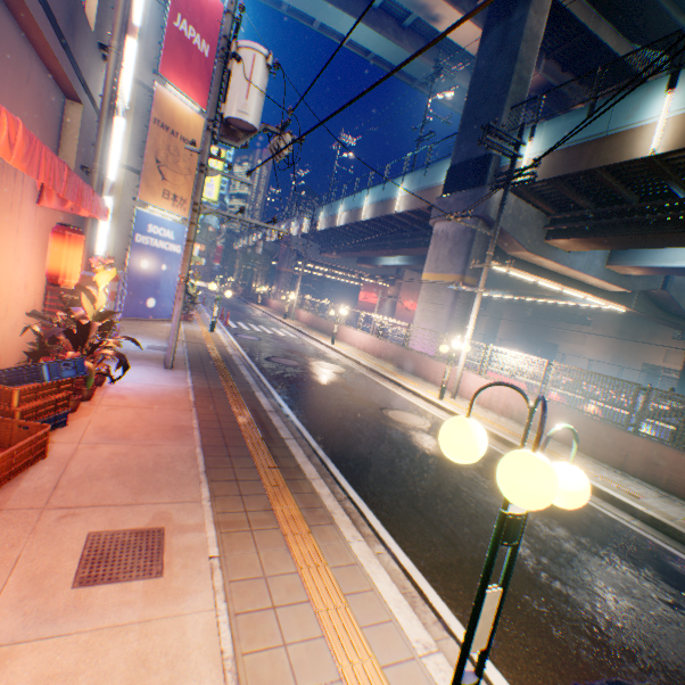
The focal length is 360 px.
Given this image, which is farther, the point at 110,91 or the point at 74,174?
the point at 110,91

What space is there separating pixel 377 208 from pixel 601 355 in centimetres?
4235

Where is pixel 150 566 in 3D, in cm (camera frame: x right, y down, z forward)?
(-172, 200, 329)

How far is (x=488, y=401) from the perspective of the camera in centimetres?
1299

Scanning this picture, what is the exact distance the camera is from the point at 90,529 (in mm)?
3548

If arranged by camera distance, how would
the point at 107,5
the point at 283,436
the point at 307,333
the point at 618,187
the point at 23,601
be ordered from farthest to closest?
the point at 307,333 > the point at 618,187 > the point at 107,5 > the point at 283,436 > the point at 23,601

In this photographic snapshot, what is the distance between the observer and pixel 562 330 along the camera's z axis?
56049 mm

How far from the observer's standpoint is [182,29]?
13784 millimetres

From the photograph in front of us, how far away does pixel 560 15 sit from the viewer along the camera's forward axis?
24.5 m

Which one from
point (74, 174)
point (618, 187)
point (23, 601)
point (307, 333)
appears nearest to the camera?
point (23, 601)

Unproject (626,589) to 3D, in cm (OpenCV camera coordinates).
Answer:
(373, 325, 483)

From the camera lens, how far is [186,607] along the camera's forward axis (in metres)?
2.97

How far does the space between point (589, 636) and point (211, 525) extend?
4.20 metres

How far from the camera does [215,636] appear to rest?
2.79m

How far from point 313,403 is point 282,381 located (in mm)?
1942

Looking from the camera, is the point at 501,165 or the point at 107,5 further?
the point at 501,165

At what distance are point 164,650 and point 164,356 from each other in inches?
354

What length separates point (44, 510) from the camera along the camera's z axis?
3664 mm

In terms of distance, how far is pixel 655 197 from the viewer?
14.3 metres

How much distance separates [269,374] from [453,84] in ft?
108

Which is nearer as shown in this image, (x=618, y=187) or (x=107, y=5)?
(x=107, y=5)

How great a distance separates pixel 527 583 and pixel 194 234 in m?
9.33

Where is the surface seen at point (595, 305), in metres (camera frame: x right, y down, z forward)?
(26.15, -3.83, 37.58)
